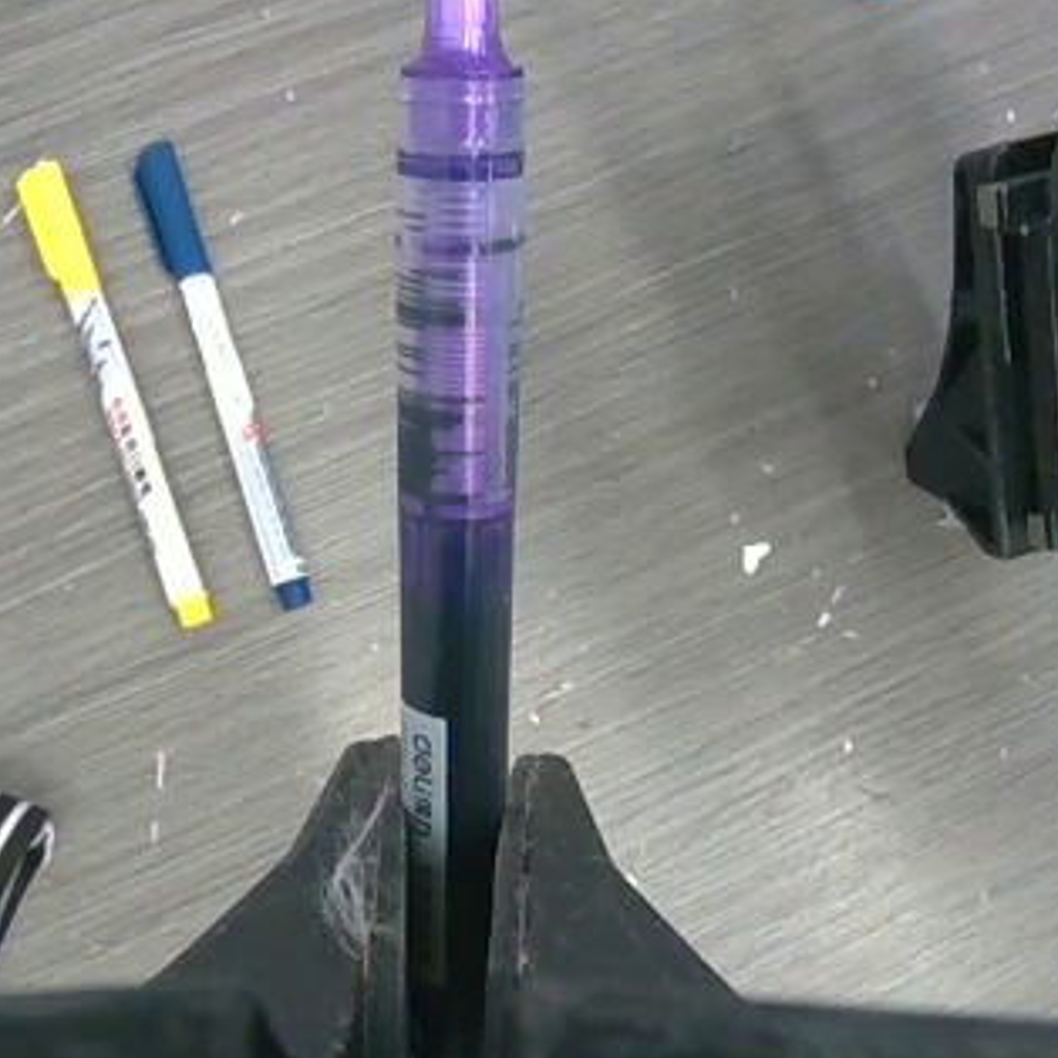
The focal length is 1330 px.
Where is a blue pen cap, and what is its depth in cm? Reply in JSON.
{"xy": [163, 190], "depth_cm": 38.0}
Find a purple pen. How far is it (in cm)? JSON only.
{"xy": [463, 143], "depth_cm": 9.4}
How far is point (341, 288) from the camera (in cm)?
39.2
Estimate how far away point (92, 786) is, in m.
0.369
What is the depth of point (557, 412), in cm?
39.5
